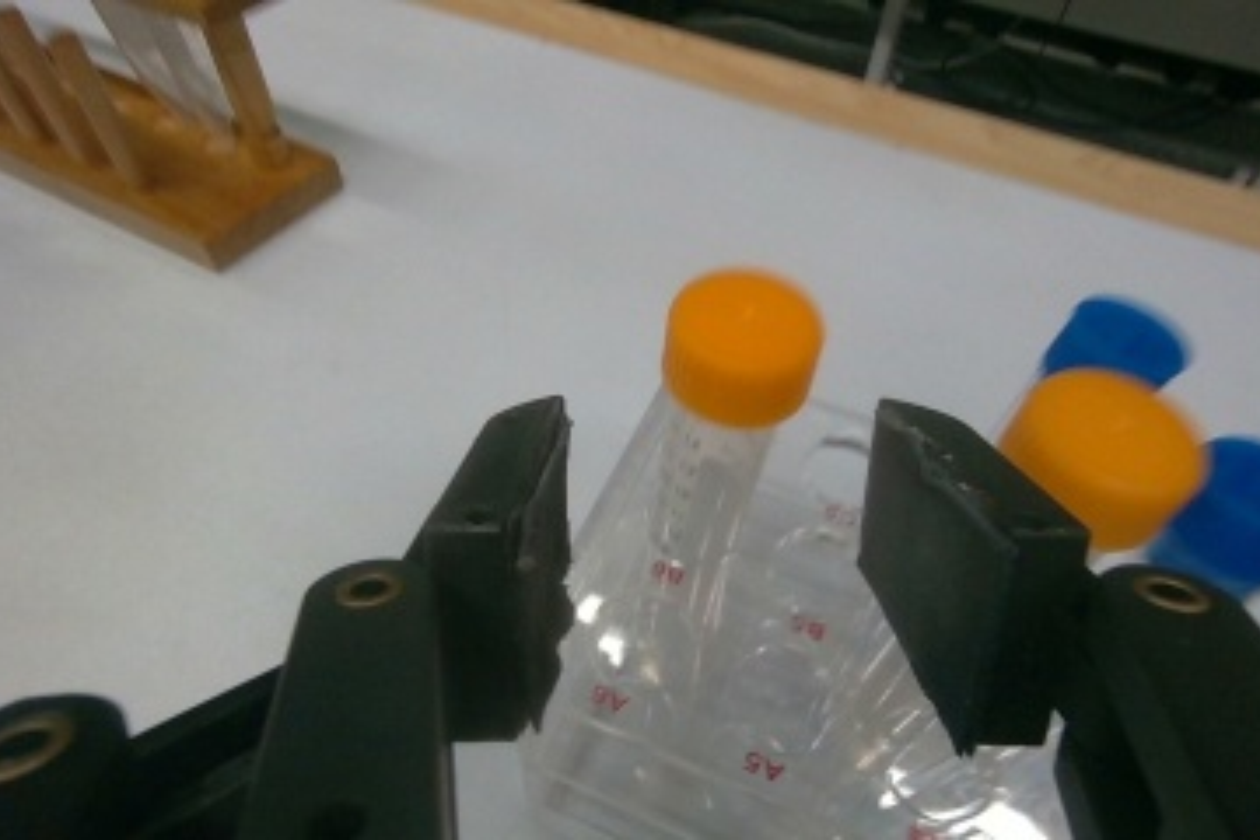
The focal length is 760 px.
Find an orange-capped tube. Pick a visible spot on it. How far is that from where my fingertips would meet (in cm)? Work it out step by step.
Where the fingertips would meet: pixel (702, 463), depth ≈ 11.2 cm
Orange-capped tube: pixel (1100, 439), depth ≈ 8.9 cm
Forward = object depth − fingertip depth = 8.9 − 11.2 = -2.3 cm
Right of the fingertips ≈ 4.5 cm
Down from the fingertips ≈ -0.4 cm
Distance = √(forward² + right² + down²) = √((-2.3)² + 4.5² + (-0.4)²) = 5.1 cm
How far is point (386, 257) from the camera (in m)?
0.292
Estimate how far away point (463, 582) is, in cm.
7.2
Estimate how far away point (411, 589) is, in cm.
6.8
